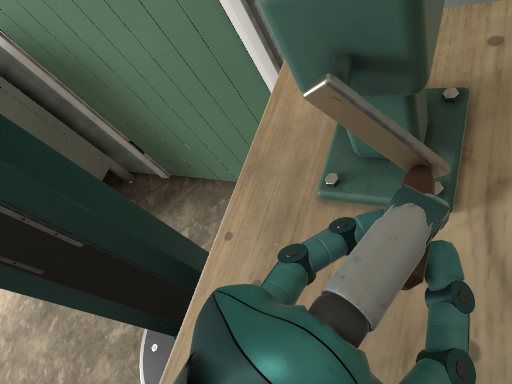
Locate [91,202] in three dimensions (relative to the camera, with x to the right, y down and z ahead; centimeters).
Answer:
(-27.5, 1.8, 62.3)

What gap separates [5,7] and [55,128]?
0.572m

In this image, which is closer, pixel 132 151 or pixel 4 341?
pixel 132 151

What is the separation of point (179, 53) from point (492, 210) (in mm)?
835

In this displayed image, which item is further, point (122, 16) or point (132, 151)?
point (132, 151)

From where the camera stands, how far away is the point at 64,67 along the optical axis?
1.184m

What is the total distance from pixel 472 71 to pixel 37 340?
74.98 inches

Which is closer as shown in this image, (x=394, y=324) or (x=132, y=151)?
(x=394, y=324)

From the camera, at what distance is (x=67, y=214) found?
1.940 ft

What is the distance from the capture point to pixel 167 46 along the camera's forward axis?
0.923 metres

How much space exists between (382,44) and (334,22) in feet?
0.087

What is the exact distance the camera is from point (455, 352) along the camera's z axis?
170mm

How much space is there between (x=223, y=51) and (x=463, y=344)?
823 millimetres

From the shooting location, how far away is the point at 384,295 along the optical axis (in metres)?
0.119

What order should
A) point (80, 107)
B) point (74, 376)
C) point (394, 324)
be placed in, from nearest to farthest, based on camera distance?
point (394, 324), point (80, 107), point (74, 376)

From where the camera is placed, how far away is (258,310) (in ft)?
0.410

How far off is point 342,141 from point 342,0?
7.25 inches

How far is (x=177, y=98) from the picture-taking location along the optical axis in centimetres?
112.9

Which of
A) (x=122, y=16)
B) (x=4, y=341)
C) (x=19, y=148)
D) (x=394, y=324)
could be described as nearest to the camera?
(x=394, y=324)

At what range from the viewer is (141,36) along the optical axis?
921 millimetres

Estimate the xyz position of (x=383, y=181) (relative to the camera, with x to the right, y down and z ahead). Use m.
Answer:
(0.106, -0.009, 0.310)

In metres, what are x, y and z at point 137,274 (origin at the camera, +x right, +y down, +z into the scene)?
(-0.248, 0.172, 0.778)

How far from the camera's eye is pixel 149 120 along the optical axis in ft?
4.352
